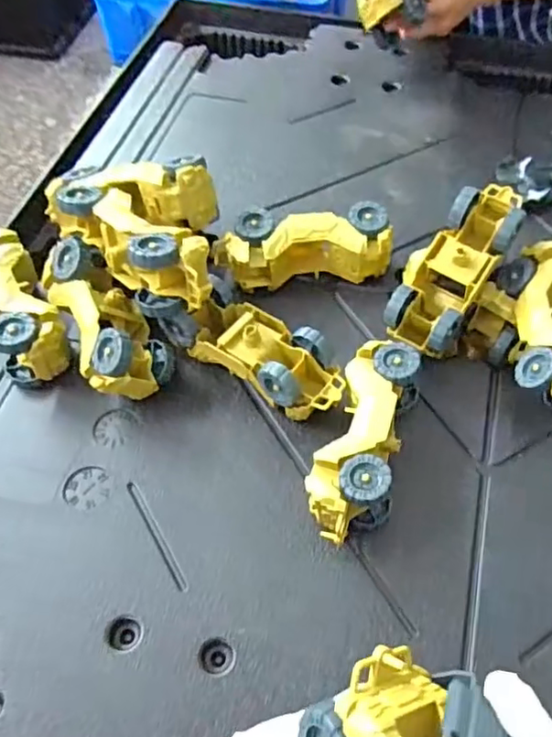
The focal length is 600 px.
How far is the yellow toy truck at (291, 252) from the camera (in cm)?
59.8
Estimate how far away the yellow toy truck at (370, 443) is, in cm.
49.1
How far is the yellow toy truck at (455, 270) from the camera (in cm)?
55.4
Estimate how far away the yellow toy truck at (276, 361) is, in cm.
52.5
